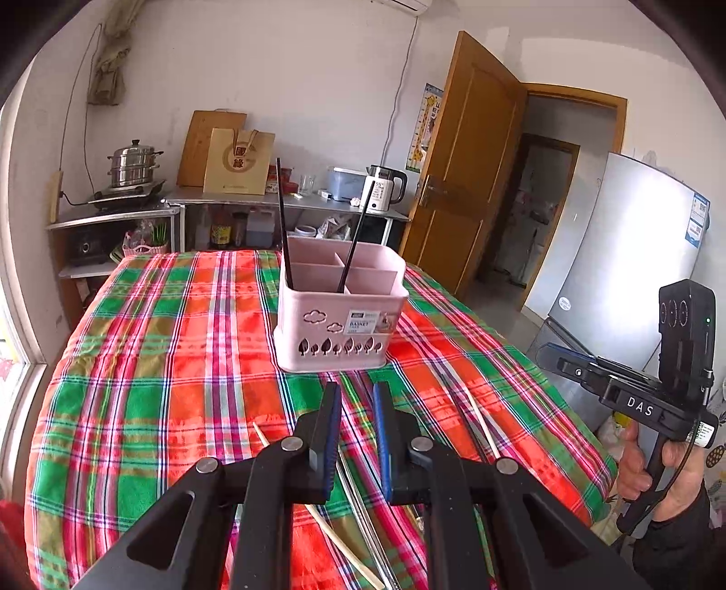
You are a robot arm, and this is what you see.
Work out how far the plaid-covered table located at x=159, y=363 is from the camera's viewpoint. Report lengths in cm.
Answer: The camera is 27.1cm from the plaid-covered table located at x=159, y=363.
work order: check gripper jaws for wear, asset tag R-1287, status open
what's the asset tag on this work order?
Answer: the asset tag is R-1287.
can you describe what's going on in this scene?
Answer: a pair of dark gripper jaws reaches over a table with a colorful checked cloth, where a pink basket sits and some chopstick-like sticks lie loose. on the right, a hand holds another gripper device. behind the table there's a counter with a pot and a kettle, plus an open wooden door and a silvery fridge.
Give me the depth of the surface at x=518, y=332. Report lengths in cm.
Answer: About 233.9cm from the camera.
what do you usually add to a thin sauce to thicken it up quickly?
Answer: a cornstarch slurry
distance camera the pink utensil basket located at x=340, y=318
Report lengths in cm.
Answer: It's roughly 31.6cm from the lens.
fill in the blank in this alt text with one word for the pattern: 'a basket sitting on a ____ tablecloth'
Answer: plaid
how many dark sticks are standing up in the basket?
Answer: there are two dark sticks standing in it.
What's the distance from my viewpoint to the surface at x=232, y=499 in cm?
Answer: Around 6.8cm.
